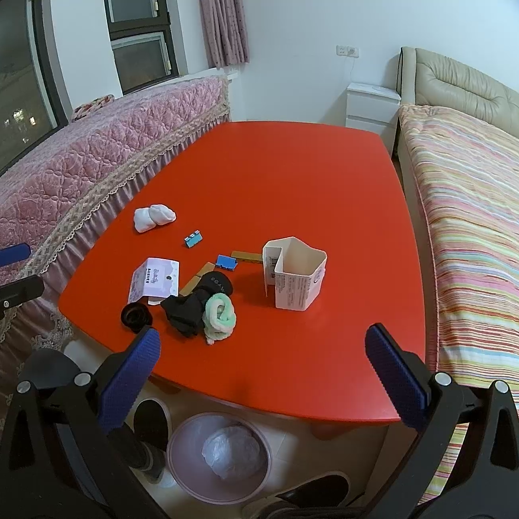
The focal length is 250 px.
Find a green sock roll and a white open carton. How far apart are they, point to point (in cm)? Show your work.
Green sock roll: pixel (220, 315), depth ≈ 23.9 cm
White open carton: pixel (295, 278), depth ≈ 22.5 cm
Offset across the image ≈ 8.2 cm
Depth offset = 23.9 - 22.5 = 1.4 cm
Total distance = √(offset across the image² + depth offset²) = √(8.2² + 1.4²) = 8.3 cm
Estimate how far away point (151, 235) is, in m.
0.375
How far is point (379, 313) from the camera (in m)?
0.254
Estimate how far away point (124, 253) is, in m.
0.355
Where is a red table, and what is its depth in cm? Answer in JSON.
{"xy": [301, 168], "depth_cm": 47.5}
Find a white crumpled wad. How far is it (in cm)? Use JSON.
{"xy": [153, 216], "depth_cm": 36.6}
